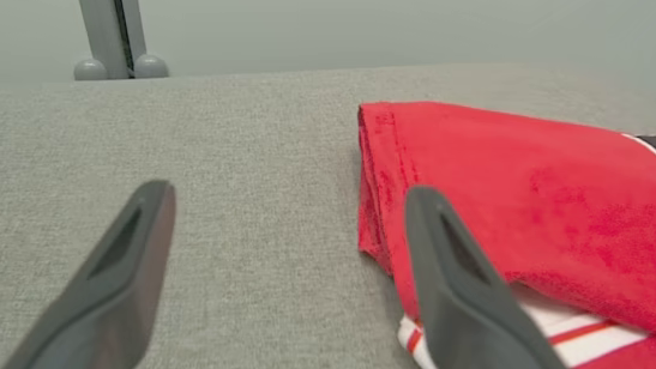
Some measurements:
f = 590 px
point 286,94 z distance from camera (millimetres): 382
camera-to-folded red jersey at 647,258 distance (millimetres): 230
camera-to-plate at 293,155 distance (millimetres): not in view
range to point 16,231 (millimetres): 256
